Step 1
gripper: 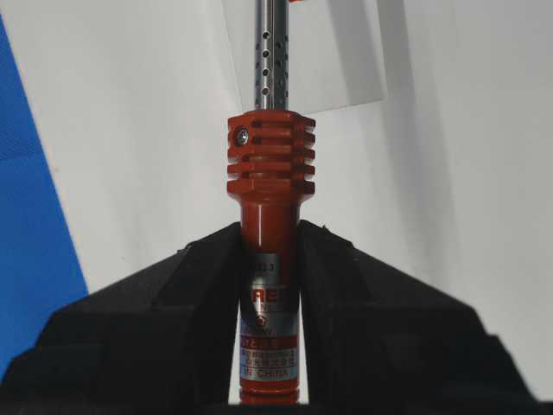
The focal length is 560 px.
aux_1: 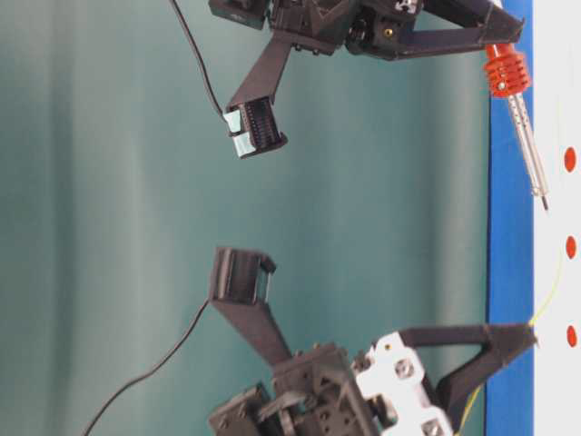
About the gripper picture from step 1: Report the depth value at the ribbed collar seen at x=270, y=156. ~14.5 cm.
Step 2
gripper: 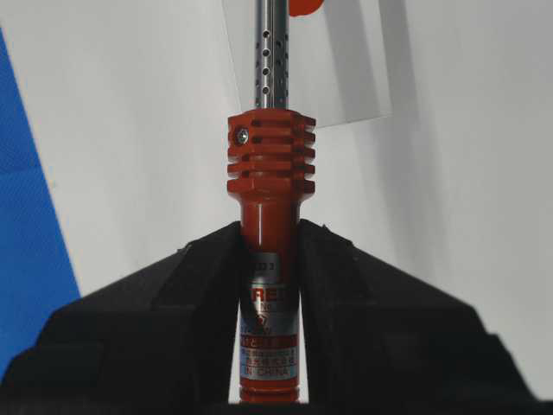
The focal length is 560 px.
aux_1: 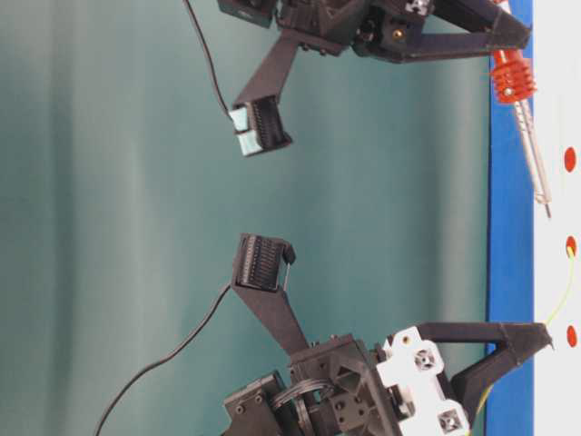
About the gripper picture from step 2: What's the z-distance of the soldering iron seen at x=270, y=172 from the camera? ~13.9 cm.
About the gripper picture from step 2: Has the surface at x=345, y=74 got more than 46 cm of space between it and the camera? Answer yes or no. No.
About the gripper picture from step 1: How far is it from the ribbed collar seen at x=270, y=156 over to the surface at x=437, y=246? ~12.5 cm.
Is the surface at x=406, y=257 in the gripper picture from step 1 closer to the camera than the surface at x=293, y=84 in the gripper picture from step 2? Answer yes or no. No.
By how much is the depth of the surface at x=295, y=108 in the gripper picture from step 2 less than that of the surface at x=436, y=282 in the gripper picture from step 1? 4.3 cm.
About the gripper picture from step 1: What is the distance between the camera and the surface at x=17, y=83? ~22.8 cm.
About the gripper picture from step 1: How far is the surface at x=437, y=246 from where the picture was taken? ~24.3 cm.
